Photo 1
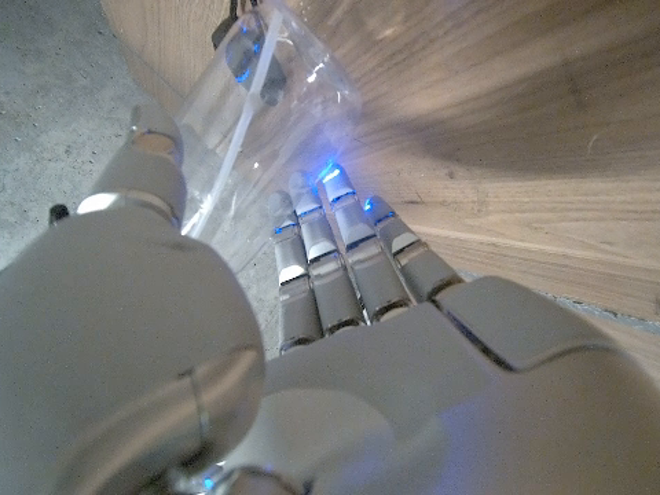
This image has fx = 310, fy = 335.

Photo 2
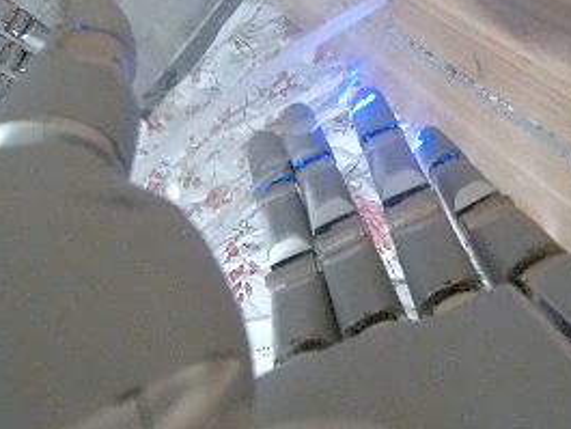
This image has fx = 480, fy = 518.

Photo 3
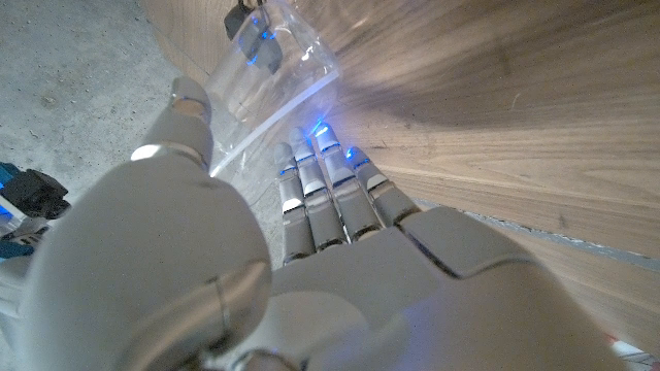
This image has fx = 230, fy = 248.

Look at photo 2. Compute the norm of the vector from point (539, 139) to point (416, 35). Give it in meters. Point (539, 139) and point (416, 35) are 0.098 m apart.
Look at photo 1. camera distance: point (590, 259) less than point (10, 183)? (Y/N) Y
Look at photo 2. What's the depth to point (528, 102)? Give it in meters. The camera is separated from point (528, 102) by 0.237 m.
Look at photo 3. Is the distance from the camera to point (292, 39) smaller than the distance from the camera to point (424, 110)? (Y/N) Y
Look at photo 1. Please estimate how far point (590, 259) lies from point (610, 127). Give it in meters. The estimated distance from point (610, 127) to point (590, 259) is 0.101 m.
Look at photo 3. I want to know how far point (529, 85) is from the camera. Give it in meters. Relative to the camera, point (529, 85) sits at a depth of 0.119 m.
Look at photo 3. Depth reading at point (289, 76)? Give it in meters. The photo places point (289, 76) at a depth of 0.131 m.
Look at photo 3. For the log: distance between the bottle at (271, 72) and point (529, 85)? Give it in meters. Point (529, 85) lies at a distance from the bottle at (271, 72) of about 0.137 m.
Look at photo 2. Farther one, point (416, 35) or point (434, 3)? Given point (416, 35) and point (434, 3), the farther one from the lens is point (416, 35).
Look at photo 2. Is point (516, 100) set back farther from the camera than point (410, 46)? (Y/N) N
